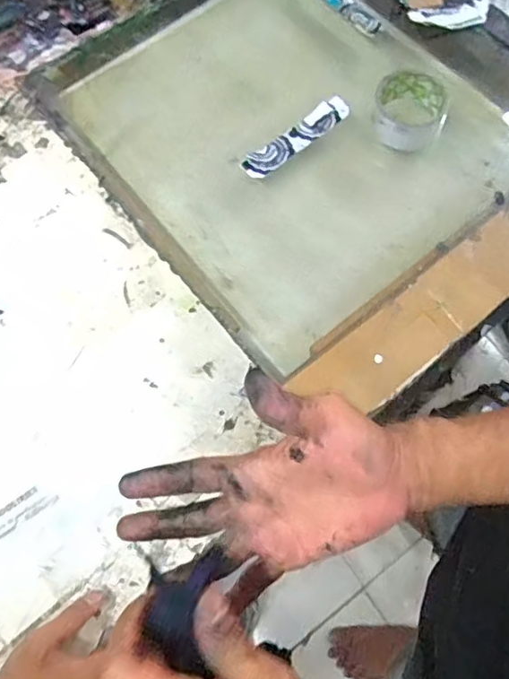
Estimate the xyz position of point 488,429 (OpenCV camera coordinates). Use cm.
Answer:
(15.0, 5.7, 36.6)

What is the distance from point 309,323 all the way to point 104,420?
242mm

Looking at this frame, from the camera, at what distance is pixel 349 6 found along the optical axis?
74.8 cm

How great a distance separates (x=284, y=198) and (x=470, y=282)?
0.791ft

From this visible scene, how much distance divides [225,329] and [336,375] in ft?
0.425

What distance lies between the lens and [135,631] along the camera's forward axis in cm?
30.4

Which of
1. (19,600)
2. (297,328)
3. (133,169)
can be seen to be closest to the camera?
(19,600)

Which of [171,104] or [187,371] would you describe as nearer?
[187,371]

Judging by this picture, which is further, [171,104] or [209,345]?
[171,104]

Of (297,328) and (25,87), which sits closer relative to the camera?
(297,328)

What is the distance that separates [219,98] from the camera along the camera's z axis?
0.748 metres

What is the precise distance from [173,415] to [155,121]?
37.4cm

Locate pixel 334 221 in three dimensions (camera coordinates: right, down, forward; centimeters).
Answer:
(9.9, -14.5, 69.3)

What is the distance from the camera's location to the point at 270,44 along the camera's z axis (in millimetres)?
762

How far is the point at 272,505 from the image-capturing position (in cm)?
36.2

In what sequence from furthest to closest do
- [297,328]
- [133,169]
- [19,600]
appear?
[133,169] → [297,328] → [19,600]

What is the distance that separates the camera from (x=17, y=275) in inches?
26.25

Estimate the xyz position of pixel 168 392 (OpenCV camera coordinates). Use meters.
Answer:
(-0.086, 0.052, 0.617)

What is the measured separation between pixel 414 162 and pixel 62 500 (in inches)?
21.21

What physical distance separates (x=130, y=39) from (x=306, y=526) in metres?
0.685

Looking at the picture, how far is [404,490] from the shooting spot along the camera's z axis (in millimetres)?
357

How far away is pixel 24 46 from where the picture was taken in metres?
0.753

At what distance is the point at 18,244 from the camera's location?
0.680m
